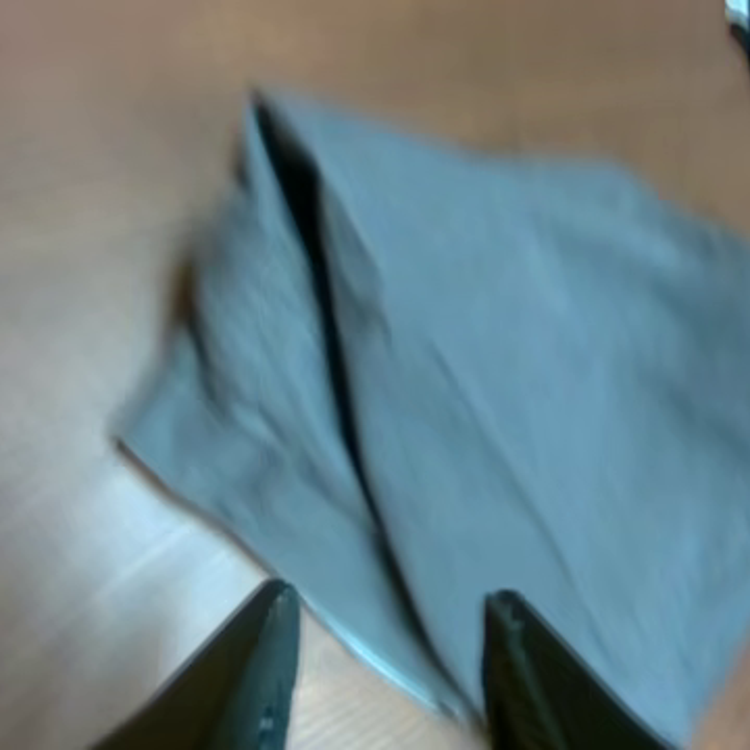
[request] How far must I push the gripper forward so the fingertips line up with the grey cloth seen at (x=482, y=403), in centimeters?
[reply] 16.7 centimeters
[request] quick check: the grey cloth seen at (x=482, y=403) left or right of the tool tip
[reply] Right
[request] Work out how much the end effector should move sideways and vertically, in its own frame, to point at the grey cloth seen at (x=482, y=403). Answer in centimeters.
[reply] Right 3.5 centimeters and down 5.6 centimeters
